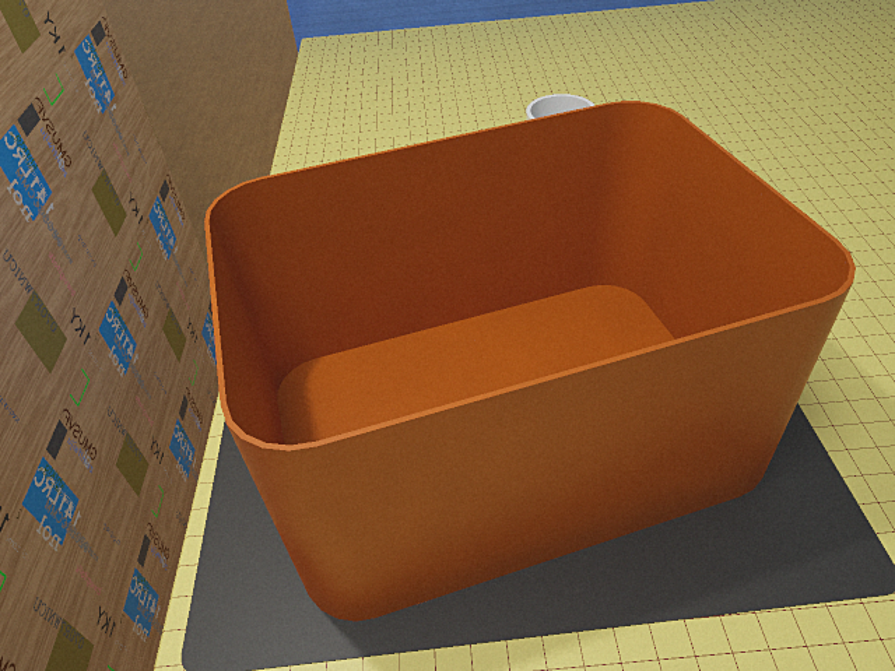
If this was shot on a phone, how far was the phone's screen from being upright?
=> 45 deg.
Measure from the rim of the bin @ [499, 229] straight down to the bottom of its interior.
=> 6.6 inches.
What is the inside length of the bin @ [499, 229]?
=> 12.4 inches.
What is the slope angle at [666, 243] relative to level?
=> 90 deg.
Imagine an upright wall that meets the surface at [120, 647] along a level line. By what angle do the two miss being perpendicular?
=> 90 deg.
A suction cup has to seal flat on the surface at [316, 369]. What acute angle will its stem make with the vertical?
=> 0 deg.
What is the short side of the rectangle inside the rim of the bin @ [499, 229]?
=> 8.7 inches.
